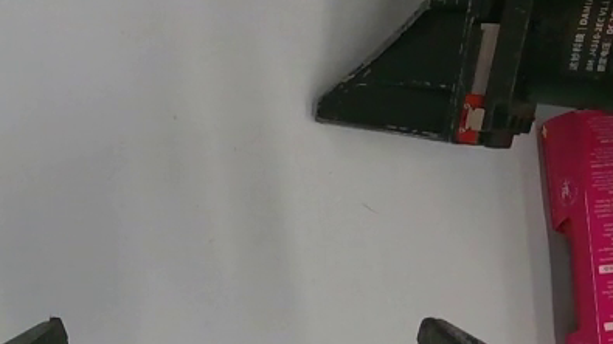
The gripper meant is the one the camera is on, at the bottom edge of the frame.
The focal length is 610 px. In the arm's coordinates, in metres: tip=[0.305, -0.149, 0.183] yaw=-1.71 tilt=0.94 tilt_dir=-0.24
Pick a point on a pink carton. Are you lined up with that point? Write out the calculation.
Pink carton: pixel (588, 146)
Where the gripper would land, going straight down: (202, 313)
Gap right in the image ~ 0.195 m
Gap up in the image ~ 0.083 m
Image right, in the arm's axes = (cos(yaw), sin(yaw)) = (cos(-1.71), sin(-1.71)) = (-0.139, -0.990)
Image up, in the arm's axes = (-sin(yaw), cos(yaw)) = (0.990, -0.139)
Move = gap right * image right + gap up * image up = 0.195 * (-0.139, -0.990) + 0.083 * (0.990, -0.139) = (0.055, -0.205) m
Target = tip + move = (0.305, -0.149) + (0.055, -0.205) = (0.360, -0.354) m
Distance to move = sqrt(0.055**2 + (-0.205)**2) = 0.212 m
Lined up (within 0.02 m)? 0.212 >= 0.02, so no
